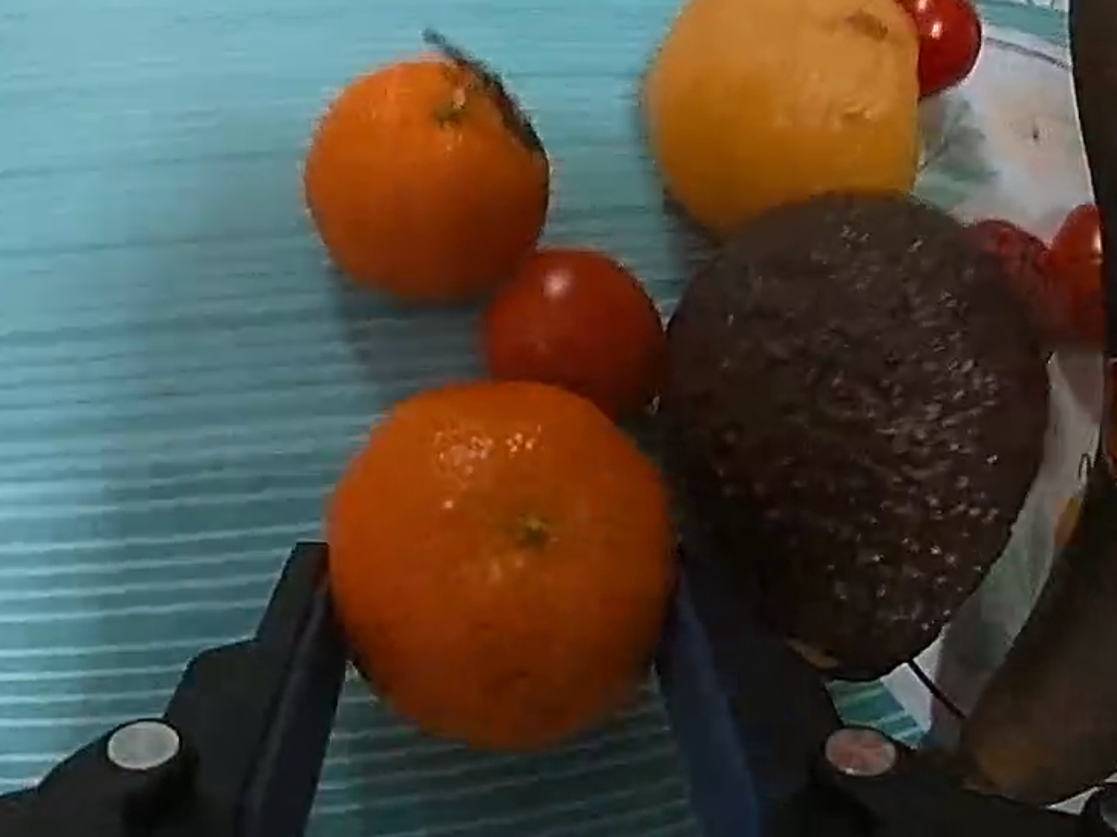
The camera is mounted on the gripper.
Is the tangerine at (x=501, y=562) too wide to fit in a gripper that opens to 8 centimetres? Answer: no
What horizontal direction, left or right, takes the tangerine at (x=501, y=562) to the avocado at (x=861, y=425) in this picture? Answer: right
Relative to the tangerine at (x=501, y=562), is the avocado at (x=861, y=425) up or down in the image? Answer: up
